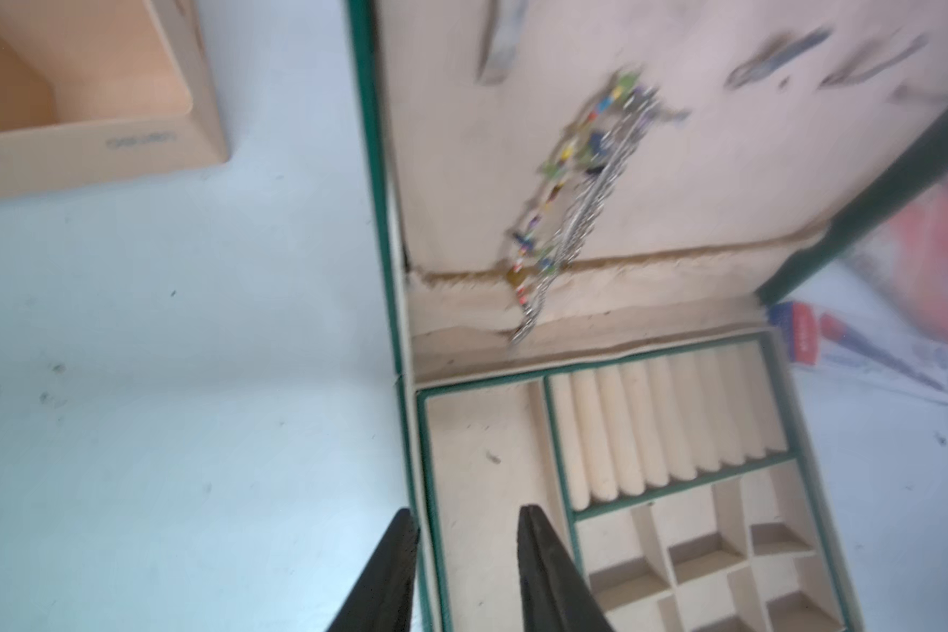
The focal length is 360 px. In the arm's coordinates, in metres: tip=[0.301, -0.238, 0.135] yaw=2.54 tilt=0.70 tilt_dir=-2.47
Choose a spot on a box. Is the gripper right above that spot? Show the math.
Box: at (88, 99)
Going straight down, the gripper lands at: (431, 467)
Error right in the image ≈ -0.200 m
Error up in the image ≈ 0.194 m
Image right, in the arm's axes = (cos(yaw), sin(yaw)) = (cos(2.54), sin(2.54)) = (-0.824, 0.566)
Image up, in the arm's axes = (-sin(yaw), cos(yaw)) = (-0.566, -0.824)
Move = error right * image right + error up * image up = -0.200 * (-0.824, 0.566) + 0.194 * (-0.566, -0.824) = (0.055, -0.273) m
Target = tip + move = (0.301, -0.238) + (0.055, -0.273) = (0.356, -0.511) m
Length of the move = sqrt(0.055^2 + (-0.273)^2) = 0.278 m
Lined up (within 0.02 m)? 0.278 >= 0.02, so no
